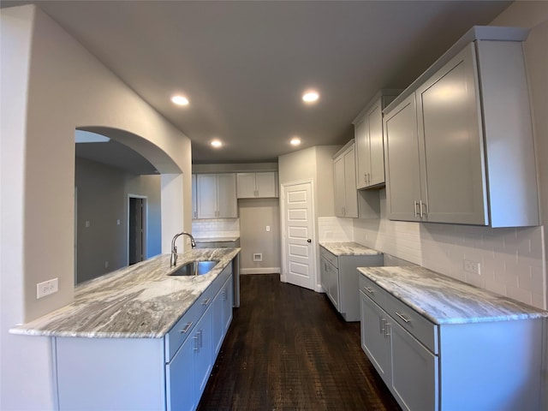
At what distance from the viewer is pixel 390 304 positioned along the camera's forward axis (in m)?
1.67

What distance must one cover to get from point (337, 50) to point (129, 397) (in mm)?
2519

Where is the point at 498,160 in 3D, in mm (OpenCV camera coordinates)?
(1215, -243, 1255)

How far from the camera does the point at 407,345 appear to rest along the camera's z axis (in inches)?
57.9

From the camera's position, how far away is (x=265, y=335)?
279 centimetres

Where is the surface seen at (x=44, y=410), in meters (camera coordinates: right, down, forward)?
(-1.23, 1.10, 1.24)

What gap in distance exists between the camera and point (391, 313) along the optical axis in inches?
65.3

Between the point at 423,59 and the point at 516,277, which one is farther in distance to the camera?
the point at 423,59

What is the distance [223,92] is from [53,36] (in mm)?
1202

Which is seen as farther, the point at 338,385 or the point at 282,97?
the point at 282,97

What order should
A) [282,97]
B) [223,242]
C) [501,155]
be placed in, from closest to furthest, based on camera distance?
[501,155] < [282,97] < [223,242]

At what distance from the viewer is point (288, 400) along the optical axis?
1829 millimetres

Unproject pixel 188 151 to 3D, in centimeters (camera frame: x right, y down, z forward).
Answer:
(-132, -83, 360)

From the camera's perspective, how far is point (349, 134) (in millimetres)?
3709

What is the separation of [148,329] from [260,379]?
1369 millimetres

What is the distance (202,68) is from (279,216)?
3999 mm

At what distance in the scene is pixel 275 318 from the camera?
10.6 feet

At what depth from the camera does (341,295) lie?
3.10 metres

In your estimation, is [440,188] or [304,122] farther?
[304,122]

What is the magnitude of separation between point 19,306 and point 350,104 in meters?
3.11

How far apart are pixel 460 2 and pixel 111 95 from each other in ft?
8.19

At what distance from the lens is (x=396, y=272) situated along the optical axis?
6.85 feet

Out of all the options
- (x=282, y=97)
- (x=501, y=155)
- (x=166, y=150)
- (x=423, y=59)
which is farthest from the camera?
(x=166, y=150)
